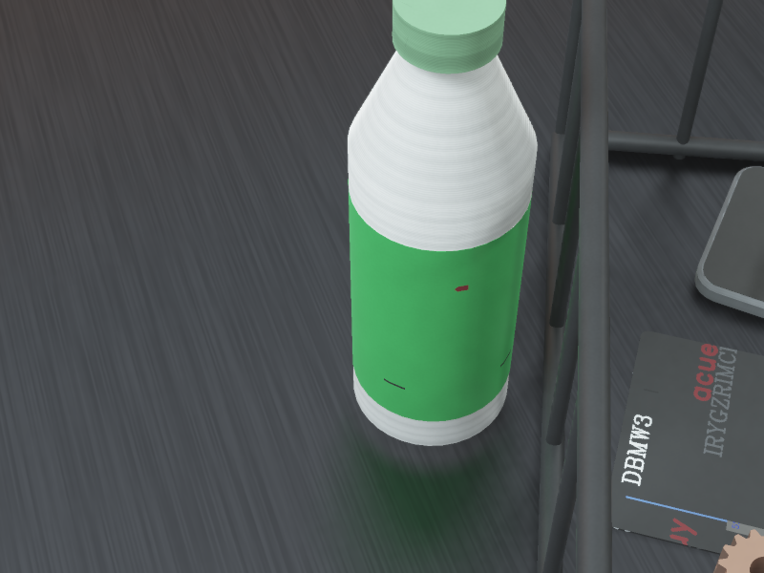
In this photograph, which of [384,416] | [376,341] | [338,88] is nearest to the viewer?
[376,341]

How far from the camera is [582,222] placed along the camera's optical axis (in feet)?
1.199

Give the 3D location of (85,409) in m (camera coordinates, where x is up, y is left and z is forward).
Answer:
(-0.044, 0.106, 0.473)

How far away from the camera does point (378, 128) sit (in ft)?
1.222

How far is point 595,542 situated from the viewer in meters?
0.299

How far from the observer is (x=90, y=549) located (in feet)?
1.434

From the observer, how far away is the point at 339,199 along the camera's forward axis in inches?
21.27

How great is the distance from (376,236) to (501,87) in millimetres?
59

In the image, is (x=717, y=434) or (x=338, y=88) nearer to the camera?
(x=717, y=434)

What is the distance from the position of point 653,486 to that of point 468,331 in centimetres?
9.2

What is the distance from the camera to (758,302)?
49.5cm

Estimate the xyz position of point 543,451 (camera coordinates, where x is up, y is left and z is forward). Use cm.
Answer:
(-5.6, -5.5, 45.3)

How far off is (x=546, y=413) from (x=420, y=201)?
0.122 meters

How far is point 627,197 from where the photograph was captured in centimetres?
54.1

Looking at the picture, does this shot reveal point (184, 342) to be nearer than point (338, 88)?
Yes

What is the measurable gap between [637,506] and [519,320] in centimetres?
8.8

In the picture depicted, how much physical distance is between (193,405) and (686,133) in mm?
229

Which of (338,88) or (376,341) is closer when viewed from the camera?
(376,341)

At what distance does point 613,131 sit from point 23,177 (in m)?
0.245

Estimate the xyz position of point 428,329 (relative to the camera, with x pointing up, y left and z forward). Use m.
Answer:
(-0.014, -0.014, 0.414)

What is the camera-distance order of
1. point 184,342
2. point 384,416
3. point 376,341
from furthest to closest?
point 184,342
point 384,416
point 376,341

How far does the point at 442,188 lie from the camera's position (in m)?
0.369

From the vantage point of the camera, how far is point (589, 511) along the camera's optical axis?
305mm
